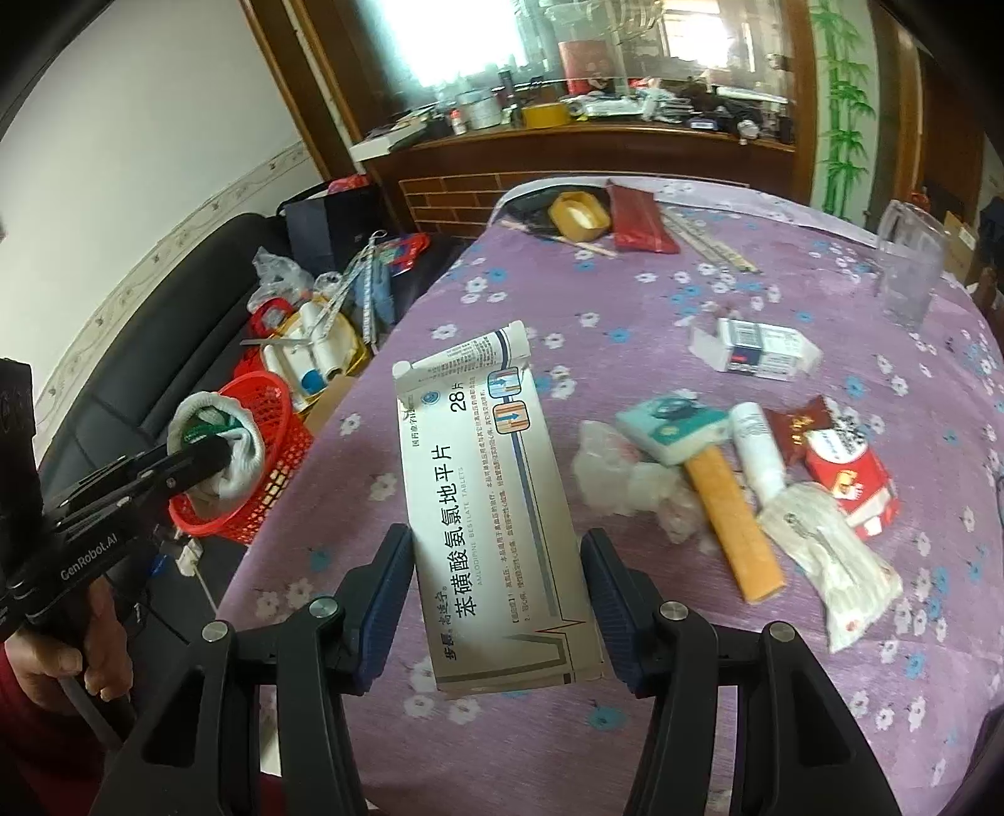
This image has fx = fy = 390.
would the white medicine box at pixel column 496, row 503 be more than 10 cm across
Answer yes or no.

no

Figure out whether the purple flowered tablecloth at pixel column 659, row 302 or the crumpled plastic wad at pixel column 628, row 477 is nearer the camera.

crumpled plastic wad

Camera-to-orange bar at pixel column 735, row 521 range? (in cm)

18.2

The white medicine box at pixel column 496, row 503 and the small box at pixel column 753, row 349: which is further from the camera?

small box

